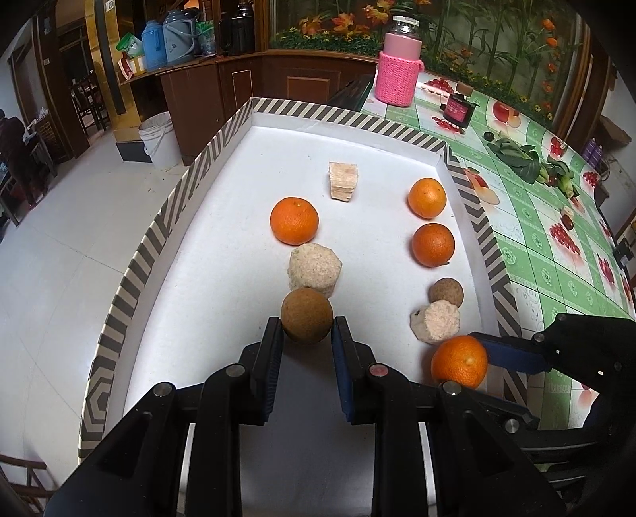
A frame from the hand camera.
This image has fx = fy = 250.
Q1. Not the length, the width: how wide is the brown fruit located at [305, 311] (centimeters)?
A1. 2.4

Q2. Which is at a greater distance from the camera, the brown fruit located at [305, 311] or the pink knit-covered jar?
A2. pink knit-covered jar

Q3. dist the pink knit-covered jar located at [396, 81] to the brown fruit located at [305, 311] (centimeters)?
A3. 43.4

